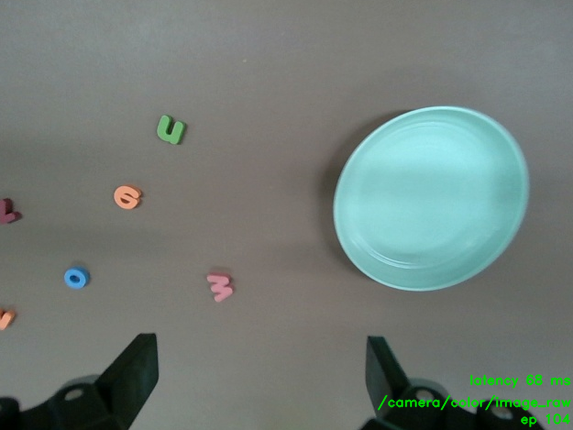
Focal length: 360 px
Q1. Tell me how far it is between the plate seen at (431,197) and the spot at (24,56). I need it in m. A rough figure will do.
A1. Measured in 3D, the distance from the plate seen at (431,197) to the spot at (24,56) is 0.43 m.

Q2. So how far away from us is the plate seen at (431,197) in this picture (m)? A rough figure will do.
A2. In this image, the depth of the plate seen at (431,197) is roughly 0.38 m.

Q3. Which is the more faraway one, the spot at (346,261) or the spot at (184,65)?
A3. Between the spot at (184,65) and the spot at (346,261), the one that lies farther from the camera is the spot at (346,261).

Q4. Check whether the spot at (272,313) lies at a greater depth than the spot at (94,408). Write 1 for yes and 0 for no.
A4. 1

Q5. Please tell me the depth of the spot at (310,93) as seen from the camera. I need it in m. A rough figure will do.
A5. The distance between the lens and the spot at (310,93) is 0.35 m.

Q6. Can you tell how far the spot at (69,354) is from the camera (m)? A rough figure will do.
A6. The distance from the camera to the spot at (69,354) is 0.45 m.

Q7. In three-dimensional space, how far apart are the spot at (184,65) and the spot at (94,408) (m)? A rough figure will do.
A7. The Euclidean distance from the spot at (184,65) to the spot at (94,408) measures 0.32 m.

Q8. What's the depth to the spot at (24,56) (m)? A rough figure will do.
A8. From where the picture was taken, the spot at (24,56) is about 0.34 m away.

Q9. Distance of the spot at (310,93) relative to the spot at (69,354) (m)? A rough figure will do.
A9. The 3D distance between the spot at (69,354) and the spot at (310,93) comes to 0.44 m.

